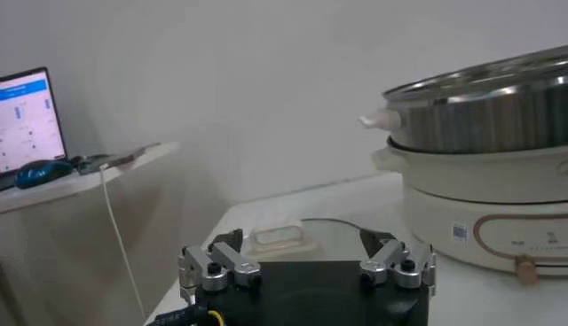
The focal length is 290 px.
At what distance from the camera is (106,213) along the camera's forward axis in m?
0.892

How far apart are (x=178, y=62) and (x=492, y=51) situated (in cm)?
73.8

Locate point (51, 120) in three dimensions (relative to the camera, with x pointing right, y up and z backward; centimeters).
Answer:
(-59.0, 11.9, -73.3)

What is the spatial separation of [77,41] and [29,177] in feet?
1.549

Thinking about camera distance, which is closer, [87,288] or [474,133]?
[474,133]

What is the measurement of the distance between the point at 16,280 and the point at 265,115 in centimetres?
105.5

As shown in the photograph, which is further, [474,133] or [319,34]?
[319,34]

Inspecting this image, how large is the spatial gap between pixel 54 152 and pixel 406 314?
0.880 m

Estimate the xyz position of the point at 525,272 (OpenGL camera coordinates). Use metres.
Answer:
(0.244, -0.105, -0.292)

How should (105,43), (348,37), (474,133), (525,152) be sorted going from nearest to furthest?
(525,152), (474,133), (348,37), (105,43)

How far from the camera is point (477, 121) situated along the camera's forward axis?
0.285m

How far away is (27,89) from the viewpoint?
0.732 m

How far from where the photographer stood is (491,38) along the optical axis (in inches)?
25.14

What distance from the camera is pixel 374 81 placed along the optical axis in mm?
700

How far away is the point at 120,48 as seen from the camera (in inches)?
29.65

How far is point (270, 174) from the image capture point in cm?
79.1

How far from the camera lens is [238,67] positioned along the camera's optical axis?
731 mm

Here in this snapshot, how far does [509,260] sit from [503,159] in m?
0.111

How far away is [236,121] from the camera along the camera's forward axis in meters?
0.766

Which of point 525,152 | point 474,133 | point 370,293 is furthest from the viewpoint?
point 474,133

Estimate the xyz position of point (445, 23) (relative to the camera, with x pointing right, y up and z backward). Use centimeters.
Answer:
(36.0, 32.1, -64.5)

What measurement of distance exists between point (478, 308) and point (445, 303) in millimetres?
30

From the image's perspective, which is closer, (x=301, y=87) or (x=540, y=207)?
(x=540, y=207)
